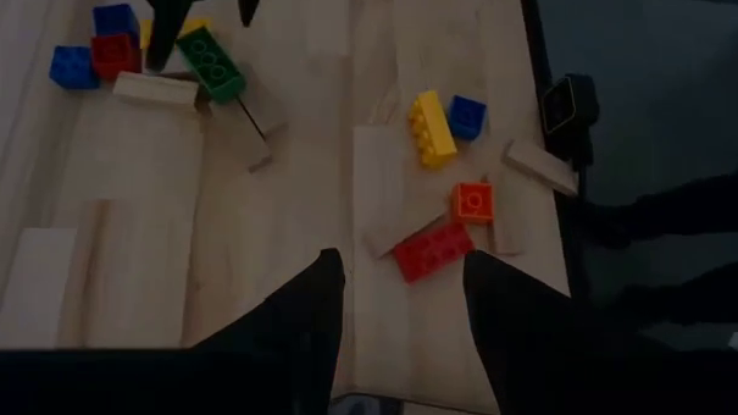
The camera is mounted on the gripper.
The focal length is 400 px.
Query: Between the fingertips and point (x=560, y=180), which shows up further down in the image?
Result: In the image, the fingertips appear further down.
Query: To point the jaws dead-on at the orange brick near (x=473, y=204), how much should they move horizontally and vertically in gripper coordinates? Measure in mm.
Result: The sideways and vertical offset from the gripper's axis to the orange brick near (x=473, y=204) is 80 millimetres to the right and 66 millimetres down.
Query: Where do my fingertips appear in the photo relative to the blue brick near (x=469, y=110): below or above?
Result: In the photo, the fingertips are below the blue brick near (x=469, y=110).
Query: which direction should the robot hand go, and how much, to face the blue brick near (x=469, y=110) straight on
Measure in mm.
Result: 81 millimetres to the right and 11 millimetres up to line up with the blue brick near (x=469, y=110).
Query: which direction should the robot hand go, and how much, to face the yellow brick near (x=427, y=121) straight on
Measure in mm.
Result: 39 millimetres to the right and 3 millimetres up to line up with the yellow brick near (x=427, y=121).
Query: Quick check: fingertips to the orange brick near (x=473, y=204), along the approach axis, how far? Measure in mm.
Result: I'd say 237 millimetres.
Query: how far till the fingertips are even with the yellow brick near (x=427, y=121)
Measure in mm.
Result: 265 millimetres or so.
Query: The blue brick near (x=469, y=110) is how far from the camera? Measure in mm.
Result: It's about 376 millimetres away.
